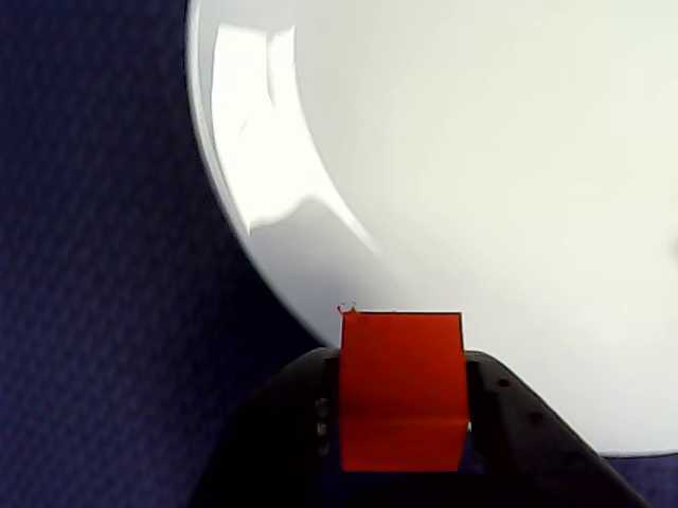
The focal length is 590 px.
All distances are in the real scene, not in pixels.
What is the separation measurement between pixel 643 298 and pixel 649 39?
89 millimetres

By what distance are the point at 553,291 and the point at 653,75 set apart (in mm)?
82

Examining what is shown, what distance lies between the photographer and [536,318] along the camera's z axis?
0.631 feet

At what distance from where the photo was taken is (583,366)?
0.192 metres

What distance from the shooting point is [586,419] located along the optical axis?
19.4 centimetres

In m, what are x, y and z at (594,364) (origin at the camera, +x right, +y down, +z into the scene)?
(0.076, 0.040, 0.191)

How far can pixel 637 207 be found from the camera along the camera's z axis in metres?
0.177

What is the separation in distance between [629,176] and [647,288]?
0.039 meters

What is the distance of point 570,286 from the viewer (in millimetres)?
188

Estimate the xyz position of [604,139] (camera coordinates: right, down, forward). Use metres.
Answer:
(0.072, -0.036, 0.173)

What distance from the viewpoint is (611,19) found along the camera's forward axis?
0.163 meters

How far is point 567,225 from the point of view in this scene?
0.184 m

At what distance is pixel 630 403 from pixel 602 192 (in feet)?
0.260

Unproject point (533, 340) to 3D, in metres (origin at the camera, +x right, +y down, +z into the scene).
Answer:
(0.052, 0.031, 0.194)

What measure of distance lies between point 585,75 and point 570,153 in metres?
0.027

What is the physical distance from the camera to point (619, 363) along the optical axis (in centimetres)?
18.8

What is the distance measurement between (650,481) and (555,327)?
84mm

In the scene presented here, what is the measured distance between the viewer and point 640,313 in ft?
0.602
